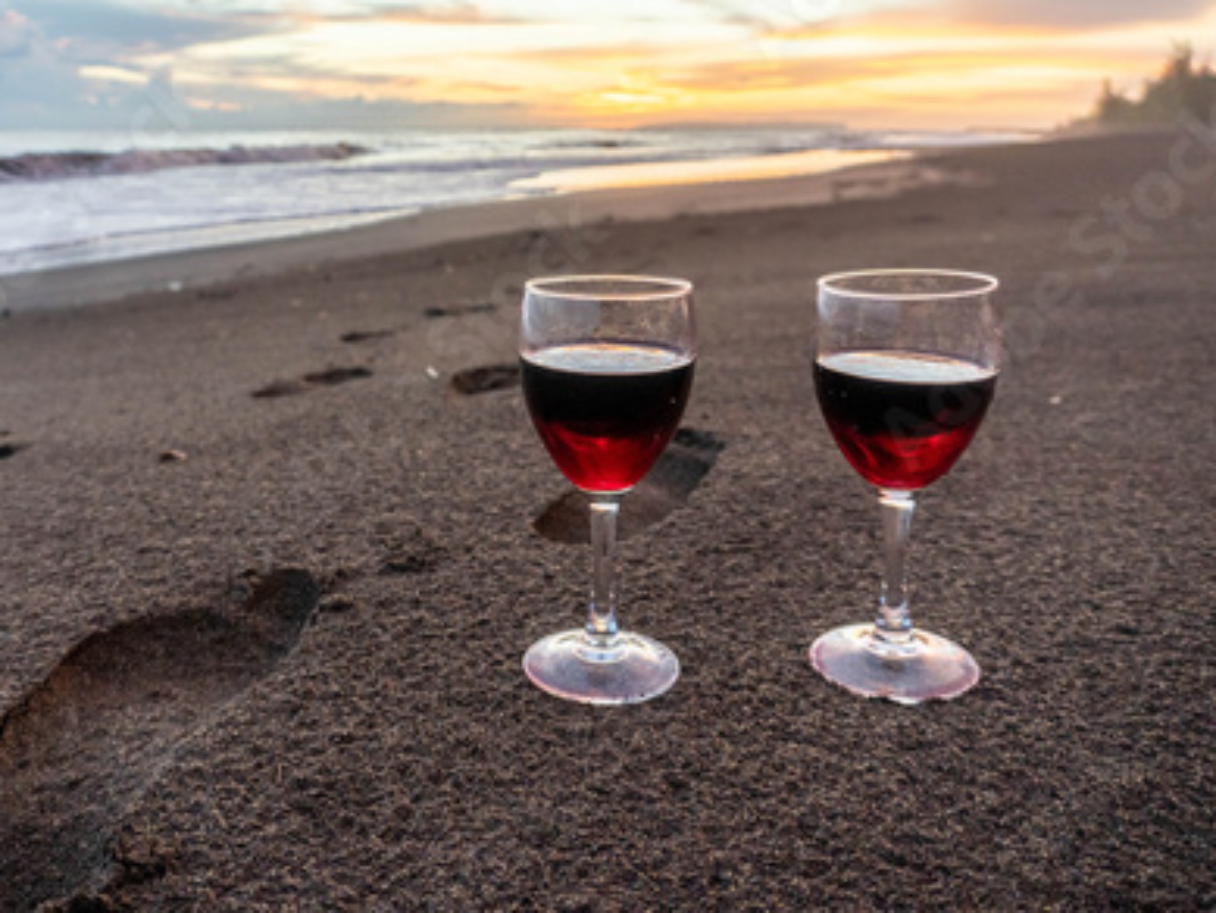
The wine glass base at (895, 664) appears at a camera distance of 19.2 inches.
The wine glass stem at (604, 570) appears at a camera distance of 19.8 inches.
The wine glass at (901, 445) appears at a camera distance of 19.3 inches.
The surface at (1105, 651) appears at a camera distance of 19.5 inches.
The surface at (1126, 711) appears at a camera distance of 18.1 inches.
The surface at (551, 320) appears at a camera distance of 19.8 inches.
